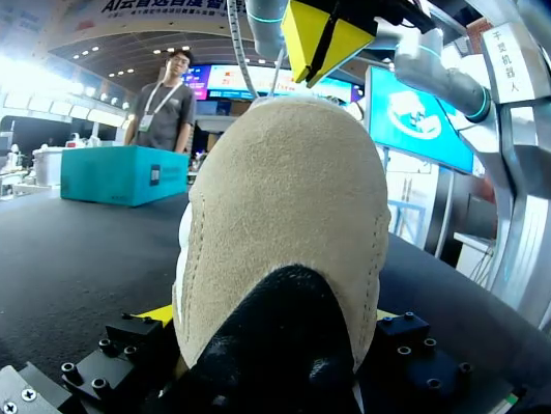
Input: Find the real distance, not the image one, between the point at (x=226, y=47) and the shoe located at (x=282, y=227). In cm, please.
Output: Straight line: 773.5cm.
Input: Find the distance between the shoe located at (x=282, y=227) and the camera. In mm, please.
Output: 56mm or so.
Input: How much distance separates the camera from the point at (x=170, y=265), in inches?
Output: Around 8.1in.
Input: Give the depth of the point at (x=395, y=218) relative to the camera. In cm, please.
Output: Depth: 300.4cm.
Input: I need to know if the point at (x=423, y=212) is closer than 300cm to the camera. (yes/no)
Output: yes
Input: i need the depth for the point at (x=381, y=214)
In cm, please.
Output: 6.4cm.
